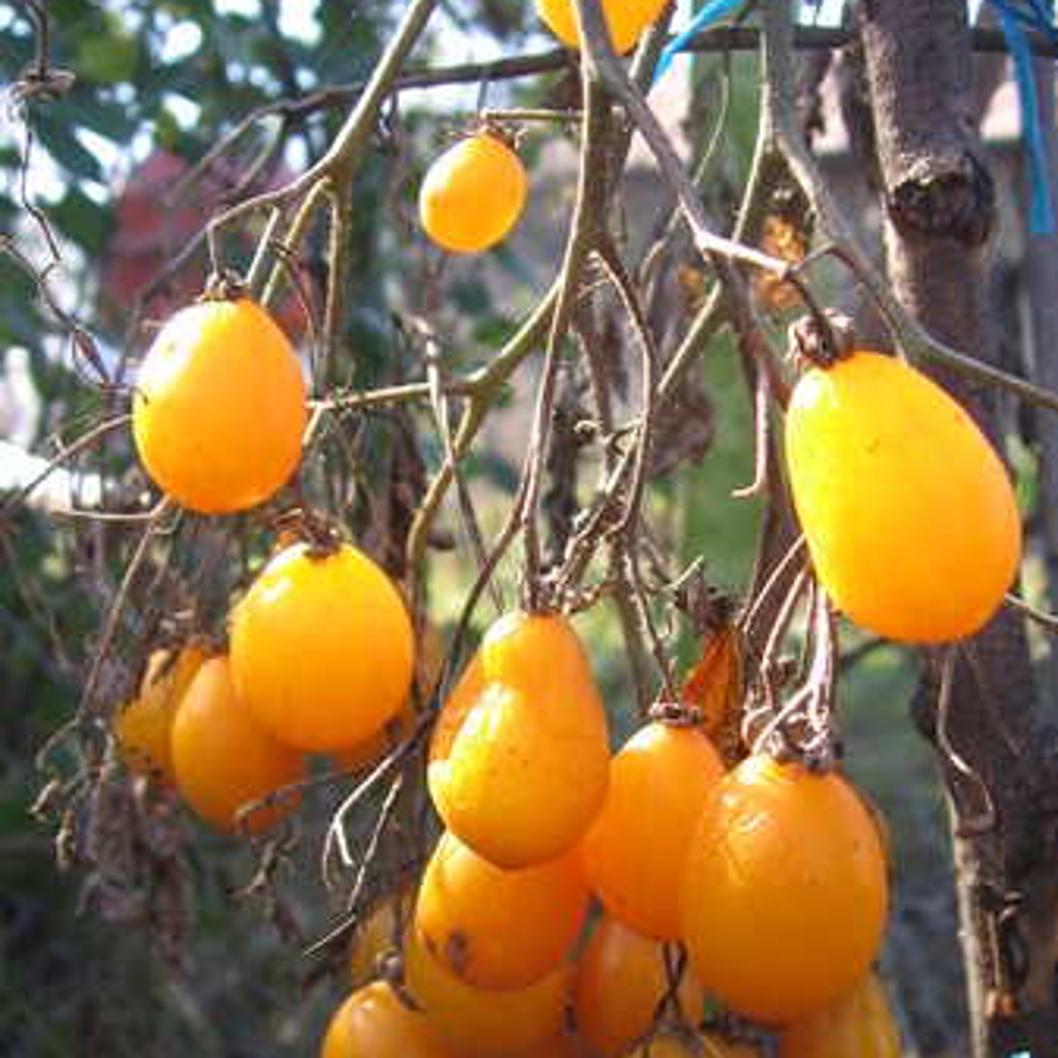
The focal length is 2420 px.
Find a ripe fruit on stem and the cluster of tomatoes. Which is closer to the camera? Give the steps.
Ripe fruit on stem: pixel (899, 500), depth ≈ 30.9 cm
Cluster of tomatoes: pixel (648, 952), depth ≈ 38.8 cm
Depths: 30.9 < 38.8
Closer to the camera: ripe fruit on stem
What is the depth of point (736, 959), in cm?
33.4
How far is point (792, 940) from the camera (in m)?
0.334
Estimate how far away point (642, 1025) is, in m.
0.390
